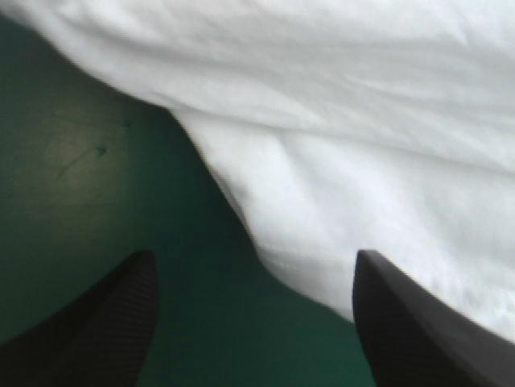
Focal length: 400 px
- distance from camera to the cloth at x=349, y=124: 12.8 cm
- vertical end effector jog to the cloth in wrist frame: up: 4.1 cm
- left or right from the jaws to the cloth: right
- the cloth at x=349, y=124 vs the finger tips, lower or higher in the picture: higher
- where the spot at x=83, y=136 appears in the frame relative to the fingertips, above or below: above
